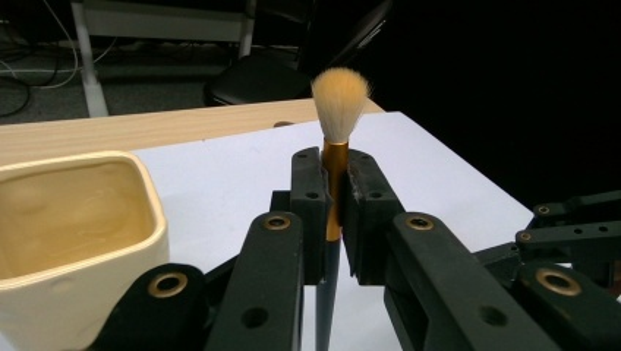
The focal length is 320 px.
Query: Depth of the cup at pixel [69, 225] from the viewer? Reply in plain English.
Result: It's about 0.21 meters away.
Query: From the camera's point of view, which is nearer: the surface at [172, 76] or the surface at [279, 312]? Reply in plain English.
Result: The surface at [279, 312] is nearer.
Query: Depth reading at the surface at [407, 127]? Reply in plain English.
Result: Around 0.58 meters.
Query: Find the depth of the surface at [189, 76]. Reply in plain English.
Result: Depth: 1.82 meters.
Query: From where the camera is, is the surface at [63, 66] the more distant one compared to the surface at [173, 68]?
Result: no
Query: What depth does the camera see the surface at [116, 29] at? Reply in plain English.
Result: I'd estimate 1.37 meters.
